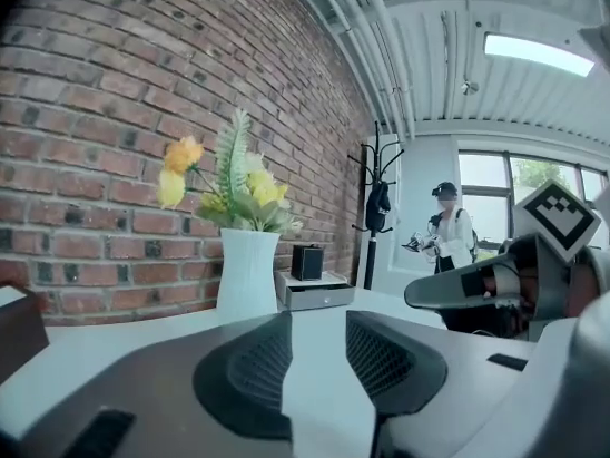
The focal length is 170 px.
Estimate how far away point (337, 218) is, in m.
1.146
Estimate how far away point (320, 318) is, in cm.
48.1
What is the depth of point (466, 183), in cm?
215.4
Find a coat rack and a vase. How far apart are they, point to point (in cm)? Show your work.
Coat rack: pixel (372, 252), depth ≈ 106.6 cm
Vase: pixel (248, 273), depth ≈ 20.5 cm
Offset across the image ≈ 44.7 cm
Depth offset = 106.6 − 20.5 = 86.1 cm
Straight-line distance = √(offset across the image² + depth offset²) = √(44.7² + 86.1²) = 97.0 cm
